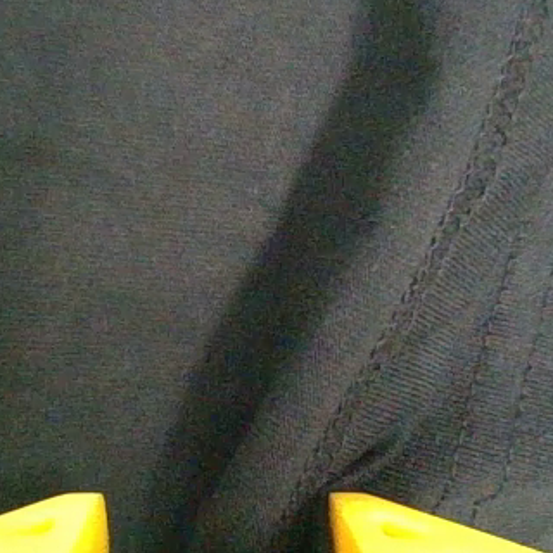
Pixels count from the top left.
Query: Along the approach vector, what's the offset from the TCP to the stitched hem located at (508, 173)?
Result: Around 27 millimeters forward.
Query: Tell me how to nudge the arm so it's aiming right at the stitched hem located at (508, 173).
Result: Just 42 millimeters to the right and 43 millimeters up.
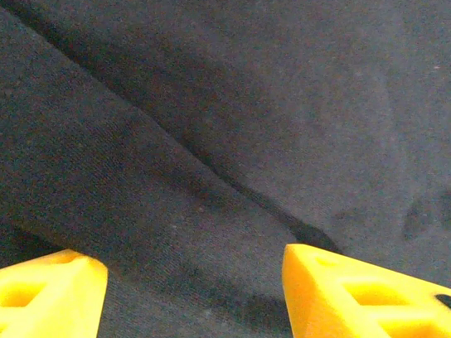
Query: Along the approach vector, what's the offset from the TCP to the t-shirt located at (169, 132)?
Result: Around 29 millimeters forward.
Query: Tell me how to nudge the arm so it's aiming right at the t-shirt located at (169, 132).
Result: Just 8 millimeters to the left and 28 millimeters up.
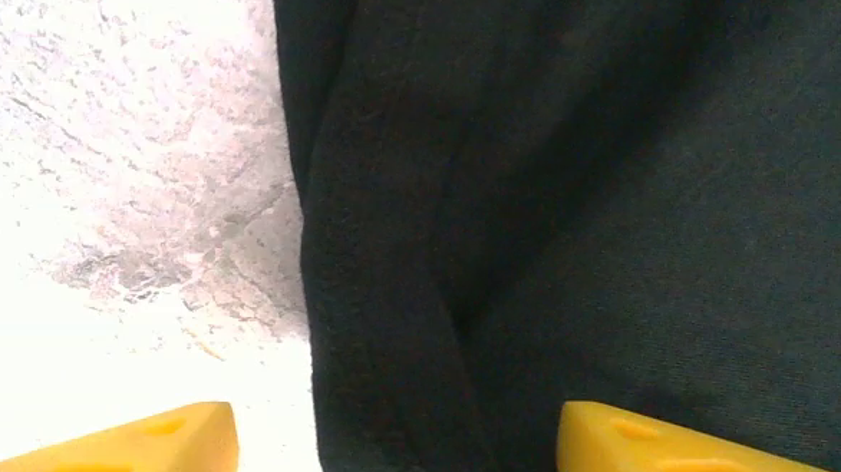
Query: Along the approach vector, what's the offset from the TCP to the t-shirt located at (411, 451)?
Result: Around 6 millimeters forward.
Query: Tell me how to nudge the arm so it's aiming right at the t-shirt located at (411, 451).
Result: Just 3 millimeters to the right and 10 millimeters down.
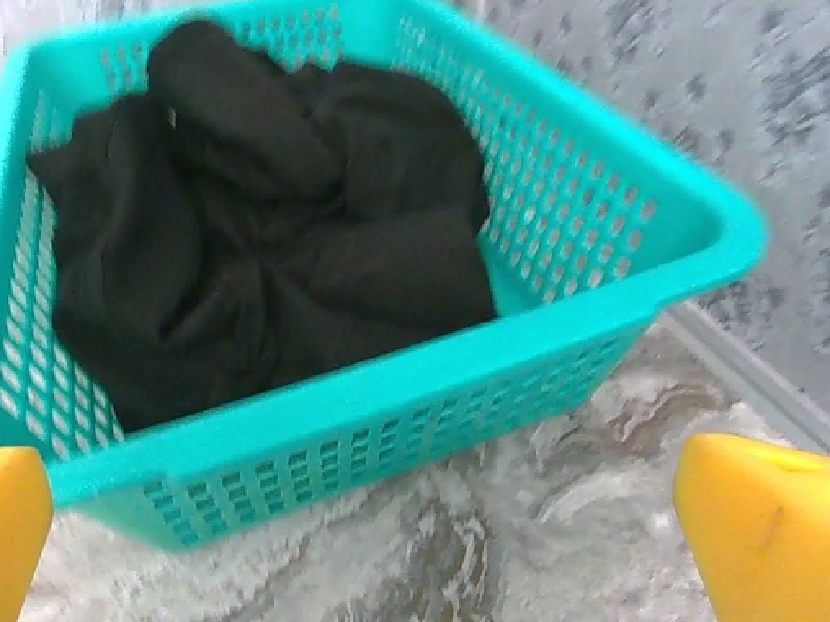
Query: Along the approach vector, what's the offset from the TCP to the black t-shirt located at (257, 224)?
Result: Around 212 millimeters forward.
